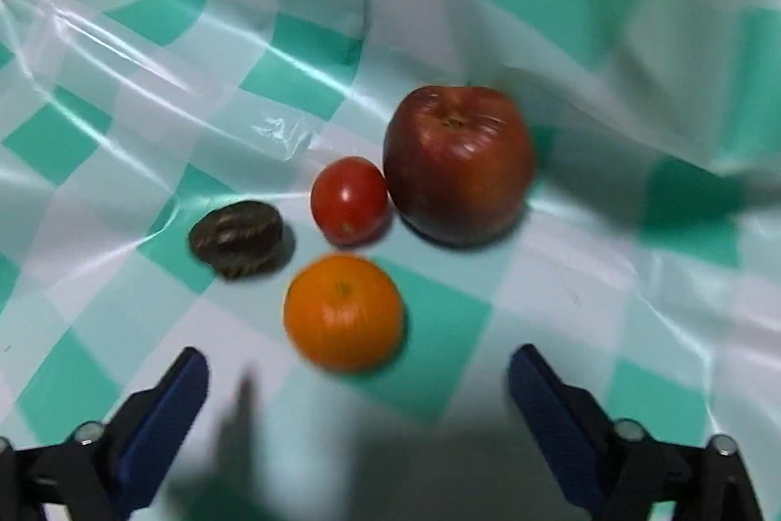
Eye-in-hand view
With the gripper at the image centre, which of its sides is less likely to bump the dark wrinkly fruit near column 241, row 239, right or left? right
Reading the picture like a line of English text, which of the apple or the dark wrinkly fruit near column 241, row 239 would you reach last? the apple
